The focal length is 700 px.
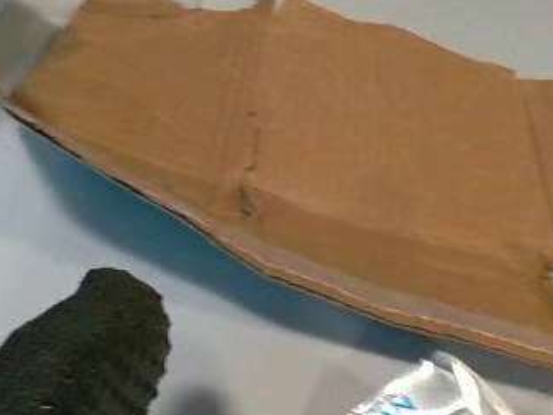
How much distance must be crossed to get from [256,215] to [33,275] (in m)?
0.053

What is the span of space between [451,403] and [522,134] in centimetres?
13.1

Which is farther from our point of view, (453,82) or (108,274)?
(453,82)

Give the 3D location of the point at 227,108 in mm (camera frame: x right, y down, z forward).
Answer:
(-14, -28, 205)

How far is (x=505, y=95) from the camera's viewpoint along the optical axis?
0.252m

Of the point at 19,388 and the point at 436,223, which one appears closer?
the point at 19,388

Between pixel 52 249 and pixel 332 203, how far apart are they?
7.2cm

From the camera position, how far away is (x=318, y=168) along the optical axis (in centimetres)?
19.8

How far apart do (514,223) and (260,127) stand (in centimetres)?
8.0

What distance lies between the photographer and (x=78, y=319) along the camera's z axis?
8.0cm

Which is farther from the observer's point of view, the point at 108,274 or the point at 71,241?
the point at 71,241

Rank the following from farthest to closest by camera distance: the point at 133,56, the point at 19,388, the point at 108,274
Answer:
the point at 133,56 → the point at 108,274 → the point at 19,388

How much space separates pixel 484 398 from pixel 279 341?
0.046 meters

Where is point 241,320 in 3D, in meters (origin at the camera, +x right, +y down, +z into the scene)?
(-0.008, 0.026, 0.157)

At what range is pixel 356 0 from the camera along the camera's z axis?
28.8 cm

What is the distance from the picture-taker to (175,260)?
0.166 metres

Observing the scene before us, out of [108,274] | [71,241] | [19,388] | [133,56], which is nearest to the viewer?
[19,388]

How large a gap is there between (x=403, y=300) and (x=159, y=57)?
0.355ft

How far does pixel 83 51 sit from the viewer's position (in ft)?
0.683

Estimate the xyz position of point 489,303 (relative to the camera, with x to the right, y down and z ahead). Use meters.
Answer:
(0.052, 0.024, 0.168)

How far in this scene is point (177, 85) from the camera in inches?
8.12

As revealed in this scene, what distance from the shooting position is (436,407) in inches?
5.23

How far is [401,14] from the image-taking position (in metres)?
0.290
